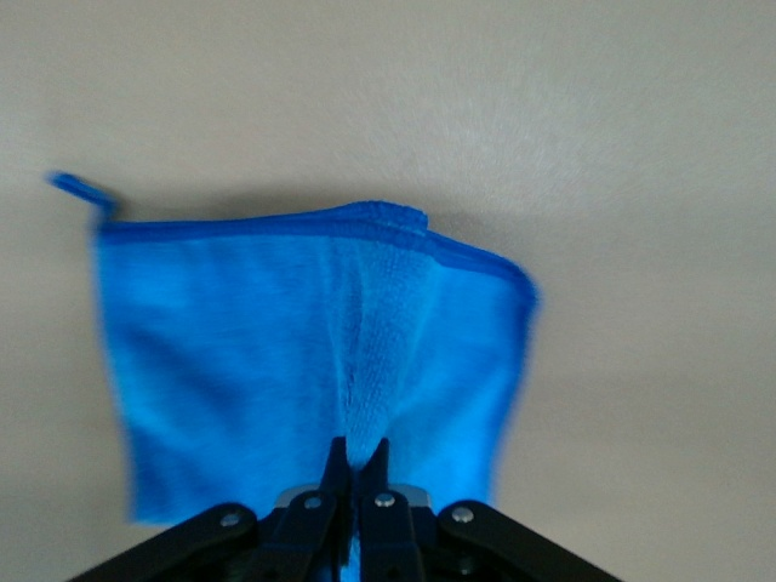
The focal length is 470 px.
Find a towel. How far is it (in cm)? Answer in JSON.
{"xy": [268, 336], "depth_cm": 18.6}
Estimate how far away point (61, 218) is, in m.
0.188
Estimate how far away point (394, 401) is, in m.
0.152
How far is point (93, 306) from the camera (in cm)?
19.7
